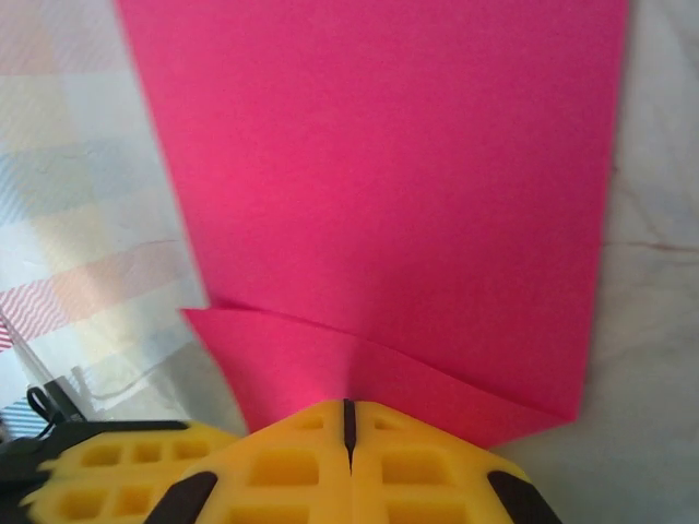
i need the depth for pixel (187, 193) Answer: 10.9cm
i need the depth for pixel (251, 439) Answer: 7.3cm
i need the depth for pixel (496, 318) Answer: 6.2cm
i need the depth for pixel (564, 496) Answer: 6.7cm
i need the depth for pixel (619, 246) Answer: 4.9cm
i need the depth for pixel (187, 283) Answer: 13.2cm
